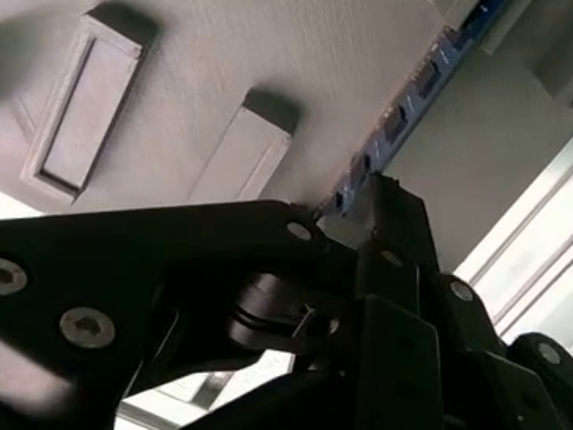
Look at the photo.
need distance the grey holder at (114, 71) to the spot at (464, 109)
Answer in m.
About 0.100 meters.
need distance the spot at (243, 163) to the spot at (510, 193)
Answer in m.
About 0.084 meters.
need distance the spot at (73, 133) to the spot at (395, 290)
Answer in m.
About 0.121 meters.
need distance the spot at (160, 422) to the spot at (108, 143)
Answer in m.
About 0.131 meters.
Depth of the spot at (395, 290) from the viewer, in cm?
About 10.8 centimeters.
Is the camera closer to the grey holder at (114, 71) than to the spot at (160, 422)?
Yes.
